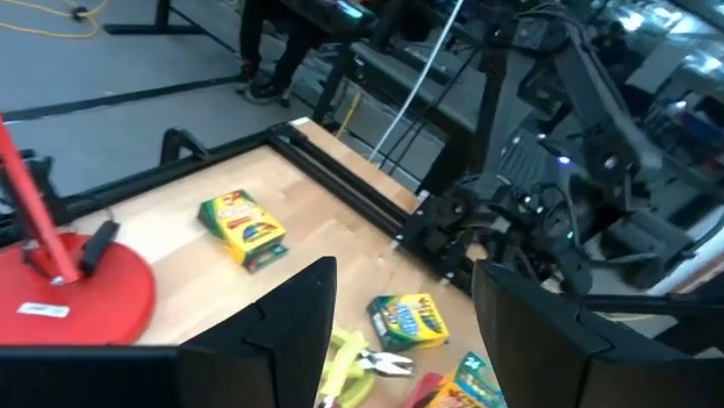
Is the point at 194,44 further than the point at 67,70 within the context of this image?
Yes

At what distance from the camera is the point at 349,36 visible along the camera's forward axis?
1983 mm

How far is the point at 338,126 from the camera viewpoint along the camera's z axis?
9.515 ft

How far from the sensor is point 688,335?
1.674 ft

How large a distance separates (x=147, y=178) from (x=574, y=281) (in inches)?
21.70

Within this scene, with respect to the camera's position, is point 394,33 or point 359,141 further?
point 359,141

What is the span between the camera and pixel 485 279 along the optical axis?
95 mm

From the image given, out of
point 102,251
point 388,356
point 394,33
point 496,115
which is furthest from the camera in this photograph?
point 394,33

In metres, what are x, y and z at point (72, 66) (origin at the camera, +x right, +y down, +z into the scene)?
(-1.623, -0.769, 2.126)

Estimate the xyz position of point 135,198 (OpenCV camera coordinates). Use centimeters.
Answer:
(-30.2, -0.8, 50.4)

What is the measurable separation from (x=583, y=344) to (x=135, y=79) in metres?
2.750

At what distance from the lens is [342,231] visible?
63.7 cm

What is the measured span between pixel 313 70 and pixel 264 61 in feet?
1.715

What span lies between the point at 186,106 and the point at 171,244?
2.157 m

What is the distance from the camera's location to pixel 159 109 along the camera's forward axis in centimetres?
220.3

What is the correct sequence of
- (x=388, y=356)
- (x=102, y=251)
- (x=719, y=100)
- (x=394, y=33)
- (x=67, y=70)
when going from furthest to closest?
(x=719, y=100) > (x=67, y=70) > (x=394, y=33) > (x=388, y=356) > (x=102, y=251)

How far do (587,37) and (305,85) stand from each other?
289.0cm

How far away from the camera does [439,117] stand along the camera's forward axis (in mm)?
937

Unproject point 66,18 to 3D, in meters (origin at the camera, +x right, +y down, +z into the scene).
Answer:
(-1.908, -1.203, 2.458)

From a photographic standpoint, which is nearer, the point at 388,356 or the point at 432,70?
the point at 388,356

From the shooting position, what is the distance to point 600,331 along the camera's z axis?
0.064 metres

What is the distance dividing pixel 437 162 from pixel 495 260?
1.833 feet

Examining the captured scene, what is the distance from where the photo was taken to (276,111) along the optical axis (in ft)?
9.156
